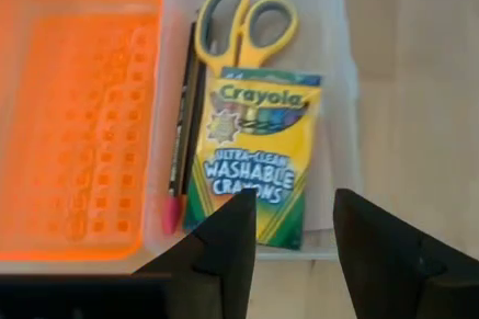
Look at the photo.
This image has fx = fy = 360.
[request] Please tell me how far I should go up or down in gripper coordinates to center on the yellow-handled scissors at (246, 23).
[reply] Up: 2.1 inches.
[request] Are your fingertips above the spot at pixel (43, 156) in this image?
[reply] No.
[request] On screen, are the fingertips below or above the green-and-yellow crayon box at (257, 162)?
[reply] Below.
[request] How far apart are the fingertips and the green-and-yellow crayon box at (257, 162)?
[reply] 4.0 inches.
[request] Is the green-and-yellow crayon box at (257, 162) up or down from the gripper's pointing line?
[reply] Down.
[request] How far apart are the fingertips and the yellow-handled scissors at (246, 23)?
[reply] 7.9 inches.
